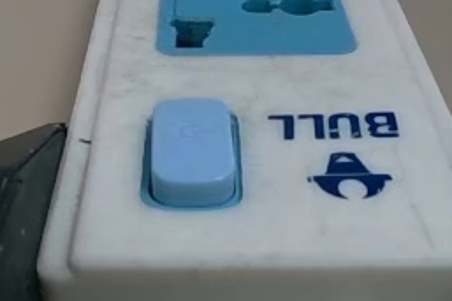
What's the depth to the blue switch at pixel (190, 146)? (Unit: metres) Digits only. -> 0.09
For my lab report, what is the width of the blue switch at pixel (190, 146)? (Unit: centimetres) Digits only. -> 1
